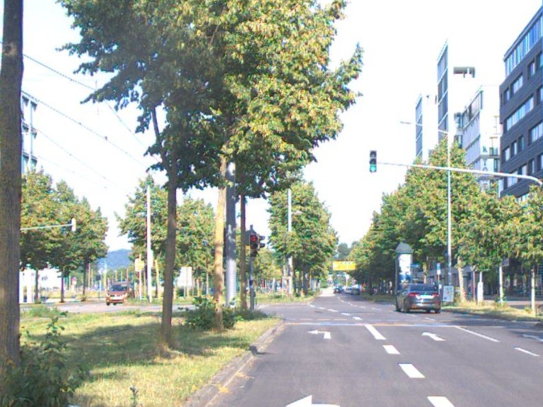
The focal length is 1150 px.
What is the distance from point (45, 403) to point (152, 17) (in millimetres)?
12050

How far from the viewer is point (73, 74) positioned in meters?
21.0

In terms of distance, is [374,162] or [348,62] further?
[374,162]

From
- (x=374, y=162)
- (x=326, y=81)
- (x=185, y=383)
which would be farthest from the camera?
(x=374, y=162)

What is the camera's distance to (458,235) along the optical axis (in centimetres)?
7410

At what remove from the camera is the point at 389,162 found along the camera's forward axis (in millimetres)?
44108

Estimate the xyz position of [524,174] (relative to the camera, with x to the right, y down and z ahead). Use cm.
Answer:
(975, -109, 4368)

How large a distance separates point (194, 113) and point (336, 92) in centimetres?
1264

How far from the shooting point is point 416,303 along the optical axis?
55604mm

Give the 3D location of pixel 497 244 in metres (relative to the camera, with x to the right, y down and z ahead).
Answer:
(11.48, 1.97, 57.78)

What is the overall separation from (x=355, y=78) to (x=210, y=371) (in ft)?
53.1

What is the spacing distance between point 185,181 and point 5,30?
381 inches

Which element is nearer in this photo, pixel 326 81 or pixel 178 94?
pixel 178 94

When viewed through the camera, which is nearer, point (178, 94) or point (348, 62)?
point (178, 94)

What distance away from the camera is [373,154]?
44.0 metres

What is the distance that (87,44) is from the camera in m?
21.1

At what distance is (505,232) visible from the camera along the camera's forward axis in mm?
57542

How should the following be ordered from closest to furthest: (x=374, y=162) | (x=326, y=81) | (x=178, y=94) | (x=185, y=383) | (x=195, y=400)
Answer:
(x=195, y=400)
(x=185, y=383)
(x=178, y=94)
(x=326, y=81)
(x=374, y=162)

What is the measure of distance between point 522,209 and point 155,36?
32779 mm

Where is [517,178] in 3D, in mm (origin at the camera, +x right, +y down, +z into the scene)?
(9481, -943, 43736)

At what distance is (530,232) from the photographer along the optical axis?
48.6 meters

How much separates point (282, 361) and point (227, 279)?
13207mm

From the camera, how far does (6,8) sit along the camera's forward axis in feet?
34.8
